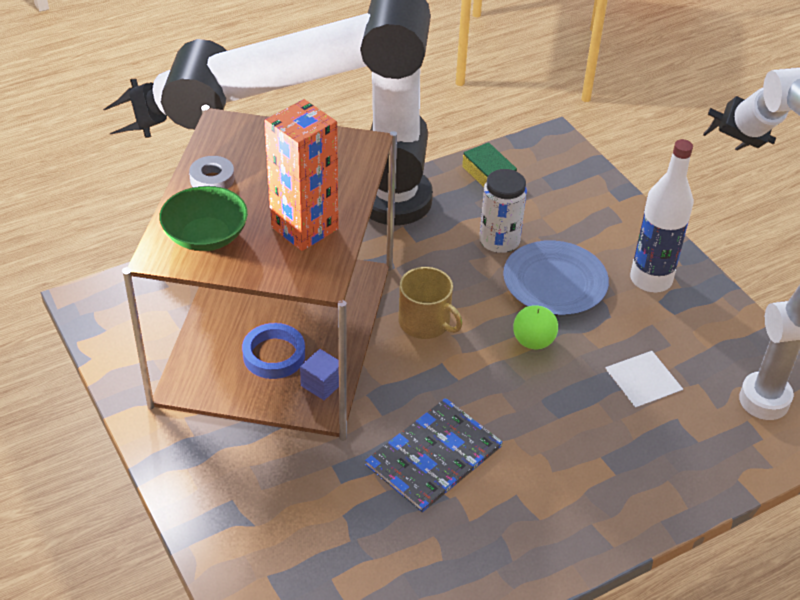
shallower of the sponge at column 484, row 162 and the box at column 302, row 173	the box
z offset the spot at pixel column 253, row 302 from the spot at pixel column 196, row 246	0.38 meters
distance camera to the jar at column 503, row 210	2.17 meters
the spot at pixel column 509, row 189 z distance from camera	2.16 meters
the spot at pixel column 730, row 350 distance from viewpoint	2.10 meters
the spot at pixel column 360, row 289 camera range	2.16 meters
